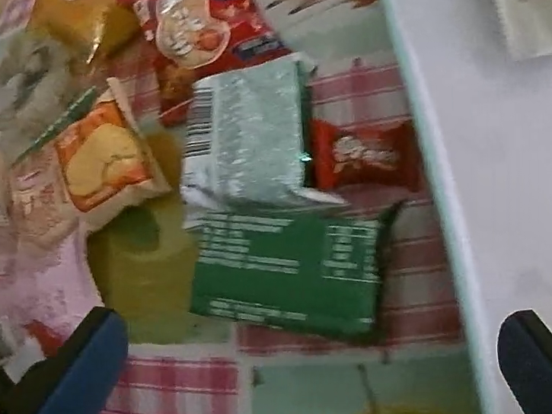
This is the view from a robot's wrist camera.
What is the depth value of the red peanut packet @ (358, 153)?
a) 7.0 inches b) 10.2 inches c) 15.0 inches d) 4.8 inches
a
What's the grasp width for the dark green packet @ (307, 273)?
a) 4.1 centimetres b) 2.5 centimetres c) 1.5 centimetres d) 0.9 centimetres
a
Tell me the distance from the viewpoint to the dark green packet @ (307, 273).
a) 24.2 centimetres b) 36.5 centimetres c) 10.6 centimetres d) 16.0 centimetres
d
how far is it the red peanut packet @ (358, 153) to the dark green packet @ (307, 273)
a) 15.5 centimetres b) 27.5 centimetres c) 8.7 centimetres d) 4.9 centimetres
d
